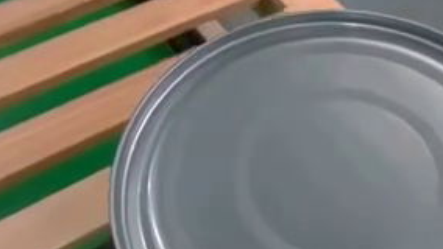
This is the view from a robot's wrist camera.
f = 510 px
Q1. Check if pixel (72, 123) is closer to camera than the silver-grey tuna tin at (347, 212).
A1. nope

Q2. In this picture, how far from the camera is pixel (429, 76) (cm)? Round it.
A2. approx. 10 centimeters

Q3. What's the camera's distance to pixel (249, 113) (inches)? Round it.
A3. approx. 4 inches

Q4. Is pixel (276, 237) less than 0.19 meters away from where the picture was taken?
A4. yep

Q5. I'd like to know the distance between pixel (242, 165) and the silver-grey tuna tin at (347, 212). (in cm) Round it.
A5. approx. 2 centimeters

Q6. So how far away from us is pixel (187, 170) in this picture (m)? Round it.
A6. approx. 0.09 meters

